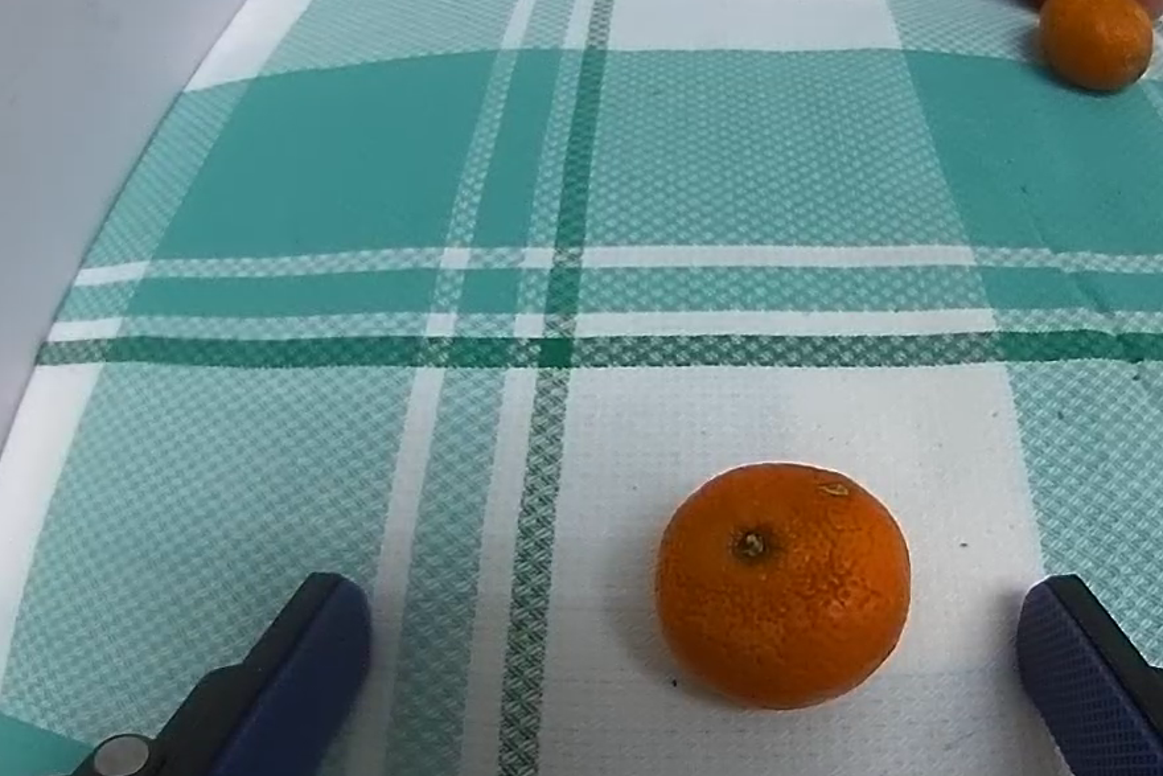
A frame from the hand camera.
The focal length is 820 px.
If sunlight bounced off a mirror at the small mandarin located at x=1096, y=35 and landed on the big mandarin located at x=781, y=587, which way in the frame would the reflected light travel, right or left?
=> Left
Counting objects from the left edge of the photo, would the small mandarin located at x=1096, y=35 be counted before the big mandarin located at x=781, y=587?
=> No
